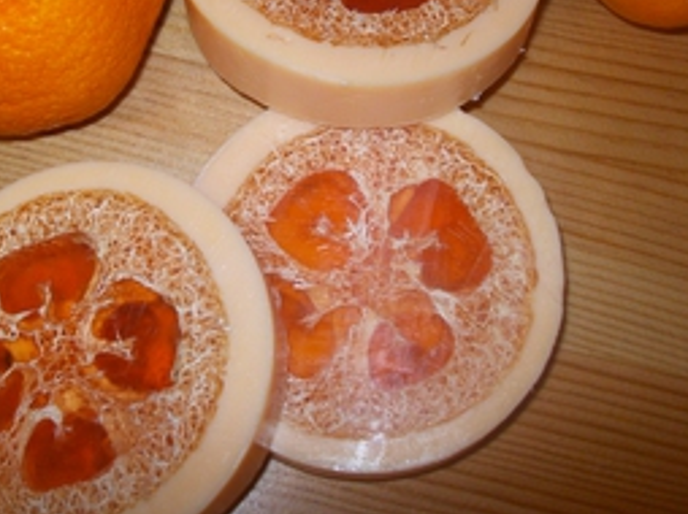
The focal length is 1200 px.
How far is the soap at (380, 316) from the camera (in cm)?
27.0
